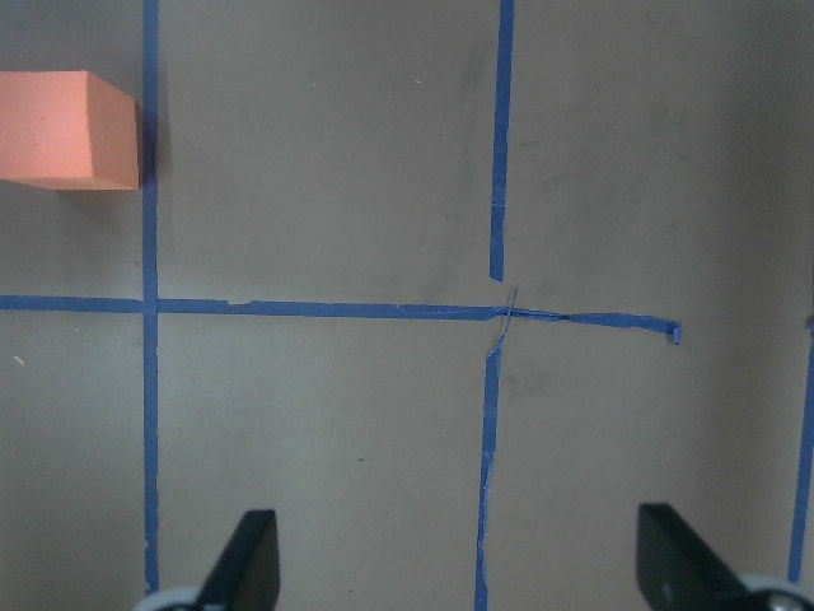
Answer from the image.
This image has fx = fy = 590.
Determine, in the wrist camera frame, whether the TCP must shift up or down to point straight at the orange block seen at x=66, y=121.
up
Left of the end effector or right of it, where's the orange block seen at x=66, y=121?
left
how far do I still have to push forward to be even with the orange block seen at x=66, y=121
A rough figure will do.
about 0.21 m
